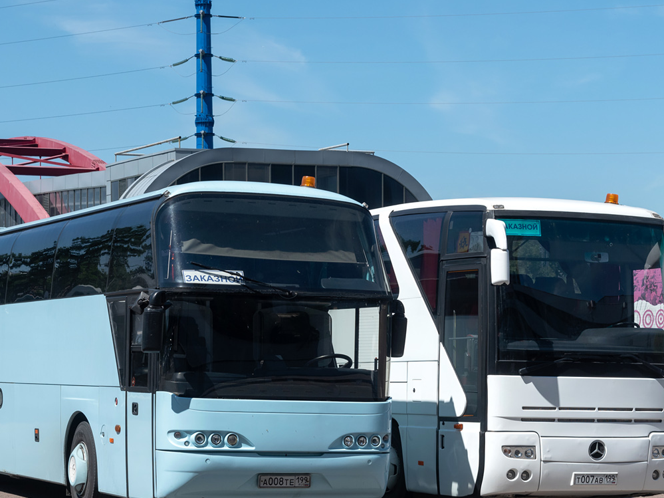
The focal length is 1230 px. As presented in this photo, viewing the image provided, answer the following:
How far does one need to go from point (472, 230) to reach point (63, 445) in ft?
16.5

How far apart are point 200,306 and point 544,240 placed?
383 centimetres

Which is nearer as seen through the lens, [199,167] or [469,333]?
[469,333]

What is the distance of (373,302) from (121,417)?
8.89ft

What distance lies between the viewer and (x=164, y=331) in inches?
440

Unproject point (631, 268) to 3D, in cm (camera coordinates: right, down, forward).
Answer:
(318, 20, 1311)

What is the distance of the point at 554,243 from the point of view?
12848mm

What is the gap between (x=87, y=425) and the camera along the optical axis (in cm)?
1290

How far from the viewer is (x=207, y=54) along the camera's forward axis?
47806mm

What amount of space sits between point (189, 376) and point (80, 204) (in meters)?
58.2

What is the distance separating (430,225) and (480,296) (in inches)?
51.5

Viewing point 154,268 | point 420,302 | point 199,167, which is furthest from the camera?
point 199,167

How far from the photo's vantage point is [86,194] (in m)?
68.1

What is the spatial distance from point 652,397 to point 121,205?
5.91 meters

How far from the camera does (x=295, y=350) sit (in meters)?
11.5

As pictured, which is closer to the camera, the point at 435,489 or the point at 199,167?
the point at 435,489

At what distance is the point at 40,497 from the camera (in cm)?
1538

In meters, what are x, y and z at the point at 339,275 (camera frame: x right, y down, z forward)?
(0.07, 0.25, 11.79)

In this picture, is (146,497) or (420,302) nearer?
(146,497)

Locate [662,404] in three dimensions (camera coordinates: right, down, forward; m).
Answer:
(3.48, 1.64, 13.02)

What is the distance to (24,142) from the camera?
74520mm

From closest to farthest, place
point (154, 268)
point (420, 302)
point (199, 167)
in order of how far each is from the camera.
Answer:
point (154, 268) → point (420, 302) → point (199, 167)

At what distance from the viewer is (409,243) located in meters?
14.1
